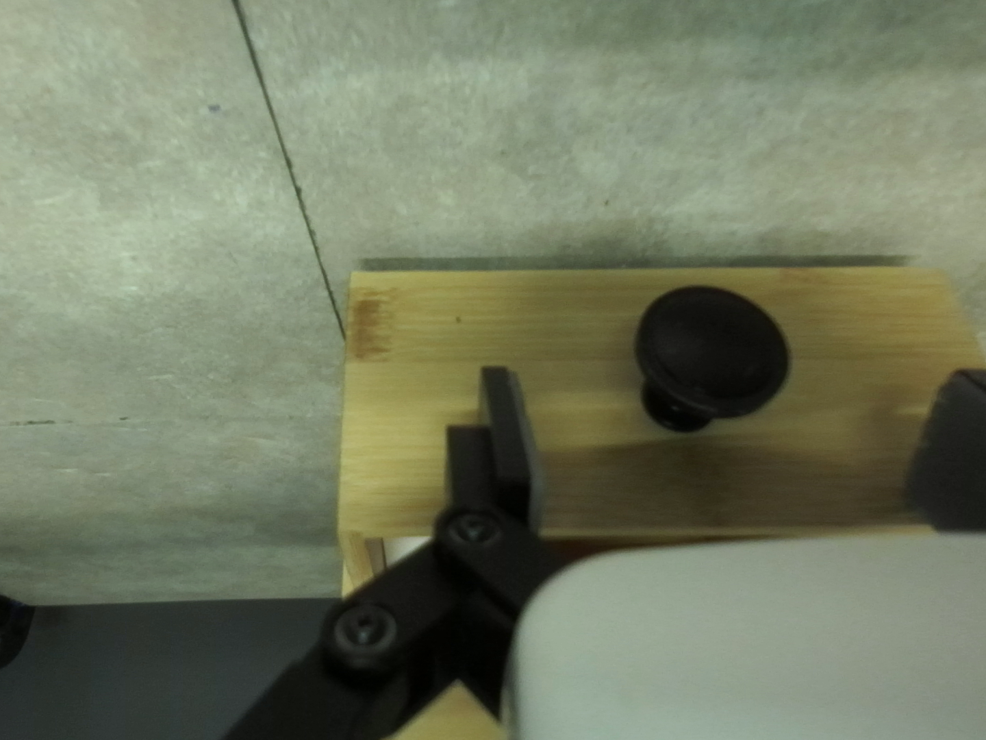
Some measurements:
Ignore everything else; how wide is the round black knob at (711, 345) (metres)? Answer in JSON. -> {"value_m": 0.031}
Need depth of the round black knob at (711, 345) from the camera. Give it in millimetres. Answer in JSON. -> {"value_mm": 159}
